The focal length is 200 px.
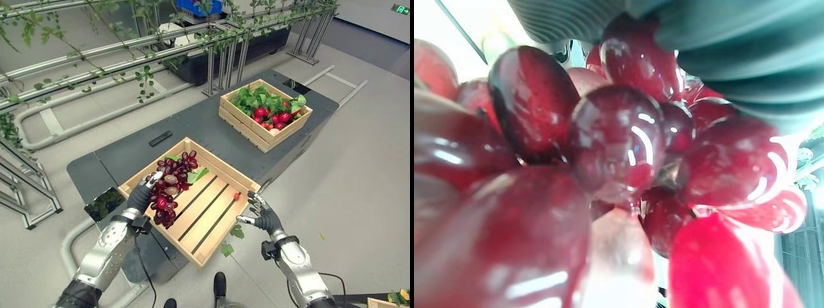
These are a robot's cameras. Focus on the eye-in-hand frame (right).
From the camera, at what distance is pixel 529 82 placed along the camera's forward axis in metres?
0.05

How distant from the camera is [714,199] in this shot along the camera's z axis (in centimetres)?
6.7

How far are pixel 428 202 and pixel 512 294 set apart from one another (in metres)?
0.03

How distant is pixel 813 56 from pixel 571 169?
63 mm

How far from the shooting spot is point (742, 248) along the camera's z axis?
2.59 inches

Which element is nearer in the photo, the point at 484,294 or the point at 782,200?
the point at 484,294

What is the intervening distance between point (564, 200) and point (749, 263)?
2.36 inches

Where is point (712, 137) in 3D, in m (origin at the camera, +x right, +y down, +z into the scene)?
(0.027, -0.008, 0.061)

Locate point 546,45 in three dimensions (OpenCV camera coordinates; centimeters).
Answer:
(-3.1, -4.8, 8.0)

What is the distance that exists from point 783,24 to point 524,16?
0.07 m

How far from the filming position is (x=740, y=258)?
64 mm

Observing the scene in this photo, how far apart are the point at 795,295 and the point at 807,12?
10.2 centimetres

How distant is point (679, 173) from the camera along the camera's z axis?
70mm

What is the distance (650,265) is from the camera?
0.229 ft

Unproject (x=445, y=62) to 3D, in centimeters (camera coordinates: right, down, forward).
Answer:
(-6.9, -4.0, 7.7)

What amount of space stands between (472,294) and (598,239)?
0.03 m

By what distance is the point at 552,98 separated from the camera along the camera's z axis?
0.06m

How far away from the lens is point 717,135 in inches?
2.38

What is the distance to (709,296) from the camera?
0.06 meters

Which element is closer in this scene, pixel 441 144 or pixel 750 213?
pixel 441 144
